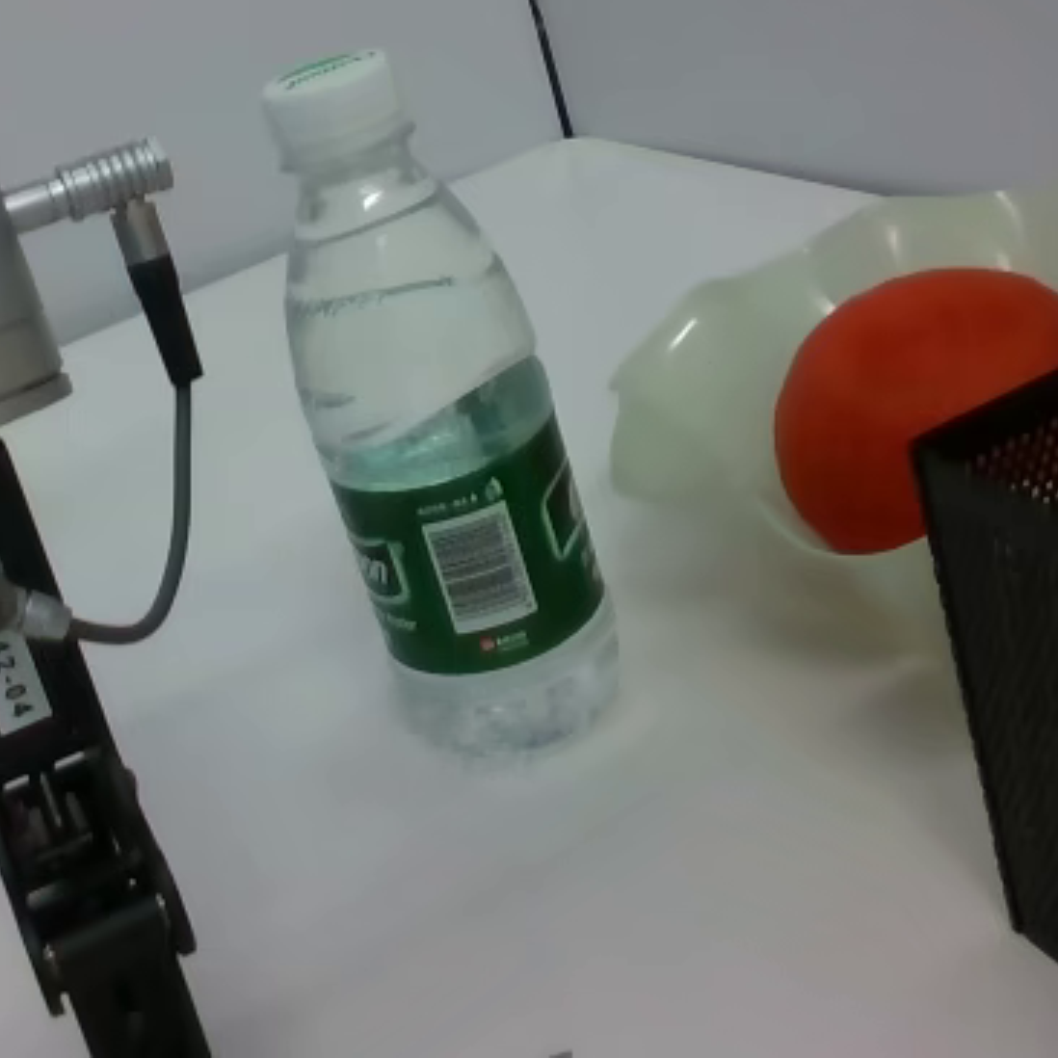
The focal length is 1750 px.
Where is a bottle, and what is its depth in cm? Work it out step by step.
Location: (443, 449)
Edges: (316, 65), (542, 745)
Apparent span = sqrt((542 - 316)**2 + (745 - 65)**2) = 717 px
Actual span ~ 17.8 cm
Distance from the camera = focal length * actual span / apparent span = 1750 * 17.8 / 717 = 43.4 cm
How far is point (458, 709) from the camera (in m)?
0.439
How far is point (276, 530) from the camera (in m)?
0.614
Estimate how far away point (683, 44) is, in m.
0.830
